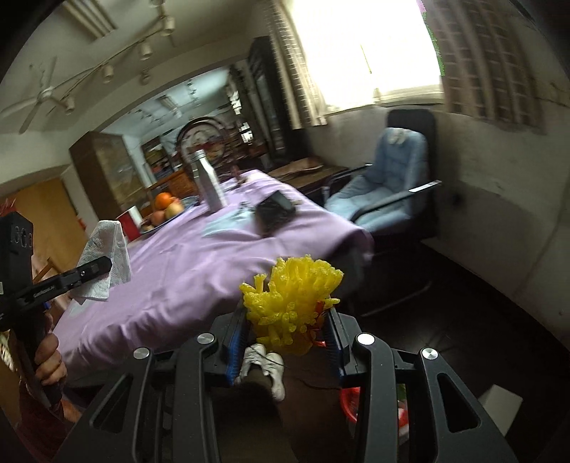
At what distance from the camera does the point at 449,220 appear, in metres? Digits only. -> 0.791
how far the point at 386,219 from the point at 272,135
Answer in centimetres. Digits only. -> 183.4
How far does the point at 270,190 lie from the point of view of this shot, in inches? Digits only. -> 22.8
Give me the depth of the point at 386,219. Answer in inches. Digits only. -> 28.5
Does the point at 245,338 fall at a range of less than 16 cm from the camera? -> yes
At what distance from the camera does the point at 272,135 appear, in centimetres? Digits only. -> 214.3
